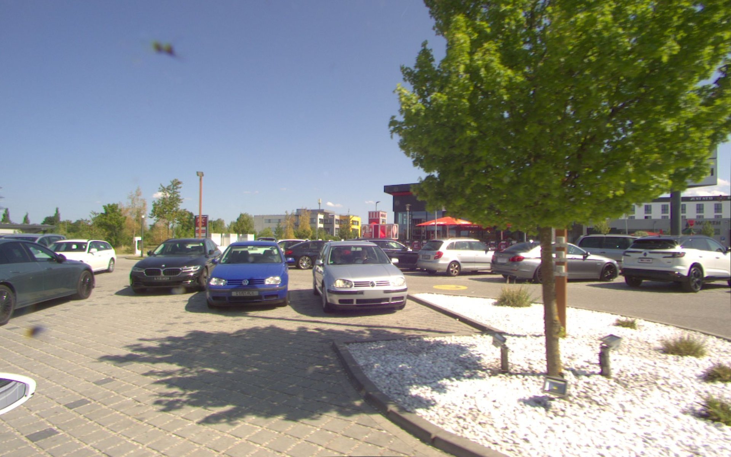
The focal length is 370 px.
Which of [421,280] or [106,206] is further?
[106,206]

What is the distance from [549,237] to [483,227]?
2.79 feet

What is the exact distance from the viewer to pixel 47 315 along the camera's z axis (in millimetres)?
7355

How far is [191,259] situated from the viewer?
10.7 meters

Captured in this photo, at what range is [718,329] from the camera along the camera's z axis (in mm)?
6326

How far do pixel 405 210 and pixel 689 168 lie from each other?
36.0 meters

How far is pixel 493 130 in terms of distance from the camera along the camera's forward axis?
2.80m

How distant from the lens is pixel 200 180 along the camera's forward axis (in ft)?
87.4

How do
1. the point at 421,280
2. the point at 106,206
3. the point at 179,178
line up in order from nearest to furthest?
the point at 421,280 < the point at 179,178 < the point at 106,206

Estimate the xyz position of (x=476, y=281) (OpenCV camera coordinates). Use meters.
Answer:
(4.03, 1.59, 13.57)

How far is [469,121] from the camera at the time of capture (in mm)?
2678

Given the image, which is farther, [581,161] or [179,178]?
[179,178]

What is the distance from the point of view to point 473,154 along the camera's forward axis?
310 cm

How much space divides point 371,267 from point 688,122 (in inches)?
228

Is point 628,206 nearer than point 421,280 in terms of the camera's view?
Yes

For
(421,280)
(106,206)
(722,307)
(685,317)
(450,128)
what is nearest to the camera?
(450,128)

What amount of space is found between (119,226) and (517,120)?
5017 centimetres

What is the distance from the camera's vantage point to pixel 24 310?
308 inches

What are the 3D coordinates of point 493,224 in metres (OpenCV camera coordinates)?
(1.17, -0.09, 3.44)

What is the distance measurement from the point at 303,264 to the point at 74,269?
10.2 metres

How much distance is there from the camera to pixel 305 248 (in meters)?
18.3

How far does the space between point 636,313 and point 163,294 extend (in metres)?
11.3

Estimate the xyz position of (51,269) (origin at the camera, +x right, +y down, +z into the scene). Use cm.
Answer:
(-675, 71, 803)
